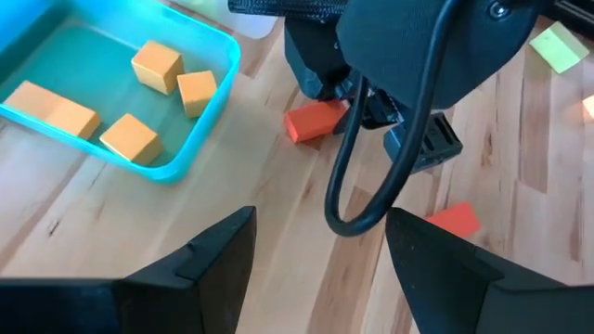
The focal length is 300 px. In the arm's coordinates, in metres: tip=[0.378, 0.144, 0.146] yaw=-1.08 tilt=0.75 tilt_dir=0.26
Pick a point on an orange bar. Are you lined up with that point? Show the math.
Orange bar: pixel (310, 121)
Going straight down, the gripper lands at: (273, 261)
Error right in the picture ≈ 0.029 m
Error up in the picture ≈ 0.129 m
Picture right, in the arm's axes = (cos(yaw), sin(yaw)) = (cos(-1.08), sin(-1.08)) = (0.471, -0.882)
Picture up, in the arm's axes = (-sin(yaw), cos(yaw)) = (0.882, 0.471)
Move = error right · picture right + error up · picture up = 0.029 · (0.471, -0.882) + 0.129 · (0.882, 0.471) = (0.127, 0.035) m
Target = tip + move = (0.378, 0.144) + (0.127, 0.035) = (0.505, 0.179) m
Distance to move = √(0.127² + 0.035²) = 0.132 m
Lined up (within 0.02 m)? 0.132 ≥ 0.02, so no
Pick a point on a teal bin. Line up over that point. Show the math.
Teal bin: pixel (72, 40)
Going straight down, the gripper lands at: (273, 261)
Error right in the picture ≈ -0.196 m
Error up in the picture ≈ 0.195 m
Picture right, in the arm's axes = (cos(yaw), sin(yaw)) = (cos(-1.08), sin(-1.08)) = (0.471, -0.882)
Picture up, in the arm's axes = (-sin(yaw), cos(yaw)) = (0.882, 0.471)
Move = error right · picture right + error up · picture up = -0.196 · (0.471, -0.882) + 0.195 · (0.882, 0.471) = (0.080, 0.265) m
Target = tip + move = (0.378, 0.144) + (0.080, 0.265) = (0.458, 0.409) m
Distance to move = √(0.080² + 0.265²) = 0.277 m
Already lined up (within 0.02 m)? 0.277 ≥ 0.02, so no
